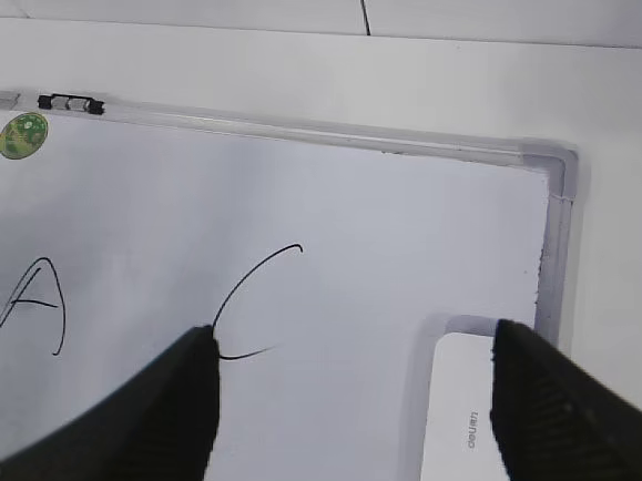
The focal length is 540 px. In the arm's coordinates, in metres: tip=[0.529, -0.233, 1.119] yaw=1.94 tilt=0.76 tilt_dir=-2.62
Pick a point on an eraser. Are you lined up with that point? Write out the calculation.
Eraser: at (466, 444)
Where the gripper would land if it went straight down: (404, 405)
Error right in the picture: about 0.043 m
Error up in the picture: about -0.027 m
Picture right, in the arm's axes = (cos(yaw), sin(yaw)) = (cos(1.94), sin(1.94)) = (-0.361, 0.933)
Picture up, in the arm's axes = (-sin(yaw), cos(yaw)) = (-0.933, -0.361)
Move = error right * picture right + error up * picture up = 0.043 * (-0.361, 0.933) + (-0.027) * (-0.933, -0.361) = (0.010, 0.050) m
New position = tip + move = (0.529, -0.233) + (0.010, 0.050) = (0.539, -0.183) m
Distance to move = sqrt(0.010^2 + 0.050^2) = 0.051 m
Lined up (within 0.02 m)? 0.051 >= 0.02, so no
